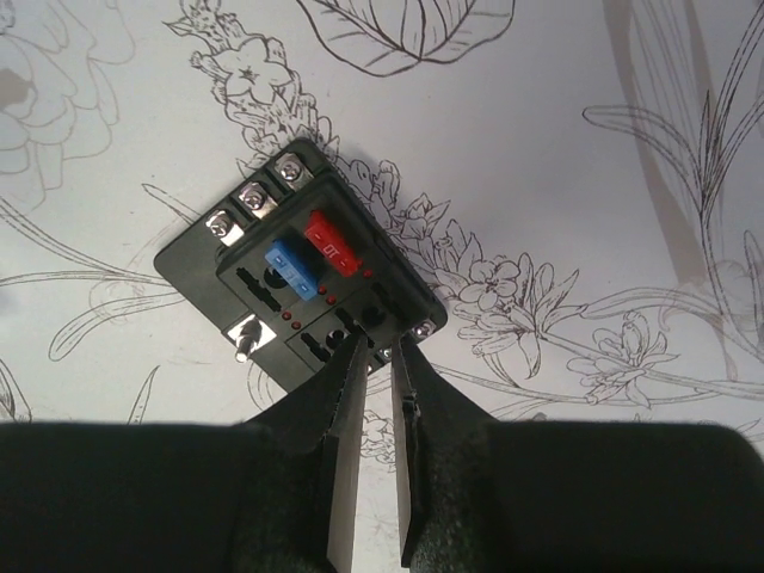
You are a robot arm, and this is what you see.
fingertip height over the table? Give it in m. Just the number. 0.031
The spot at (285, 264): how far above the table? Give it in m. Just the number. 0.025
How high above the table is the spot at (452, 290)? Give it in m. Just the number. 0.000
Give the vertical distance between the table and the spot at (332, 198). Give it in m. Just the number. 0.015
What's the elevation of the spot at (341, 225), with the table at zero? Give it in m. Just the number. 0.016
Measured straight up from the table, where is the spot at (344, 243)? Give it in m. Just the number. 0.019
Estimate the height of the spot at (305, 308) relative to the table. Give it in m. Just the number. 0.015
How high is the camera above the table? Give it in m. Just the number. 0.158
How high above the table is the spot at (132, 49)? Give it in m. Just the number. 0.000
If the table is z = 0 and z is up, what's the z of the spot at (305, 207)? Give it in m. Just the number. 0.016
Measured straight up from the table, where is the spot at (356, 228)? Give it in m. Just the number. 0.016
